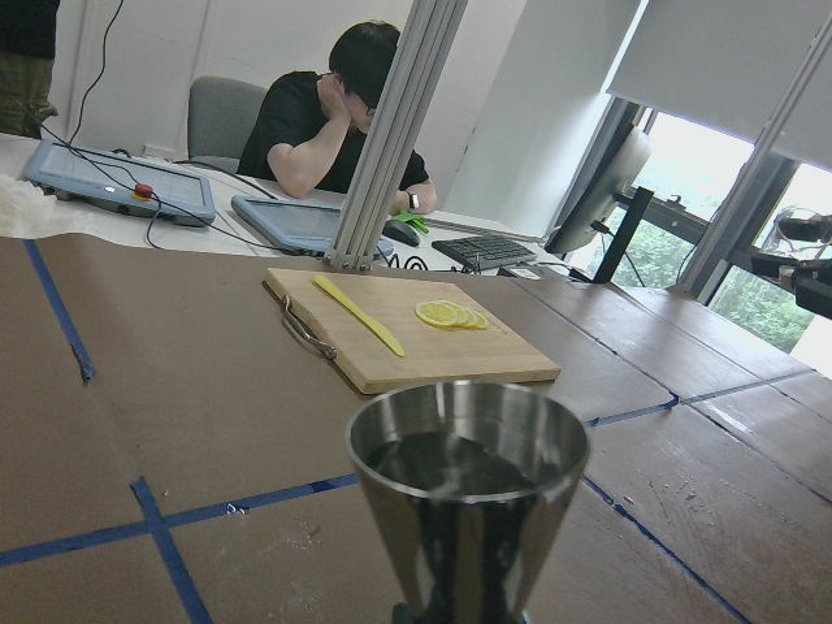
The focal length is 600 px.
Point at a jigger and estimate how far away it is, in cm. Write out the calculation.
Location: (467, 501)
Edges: (368, 501), (571, 501)
Span in pixels = 571 - 368 = 203 px
True span ~ 6.7 cm
Depth = focal length * true span / span in pixels = 600 * 6.7 / 203 = 19.8 cm
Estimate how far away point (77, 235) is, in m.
0.641
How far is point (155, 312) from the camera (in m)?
0.583
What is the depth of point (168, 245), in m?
0.973
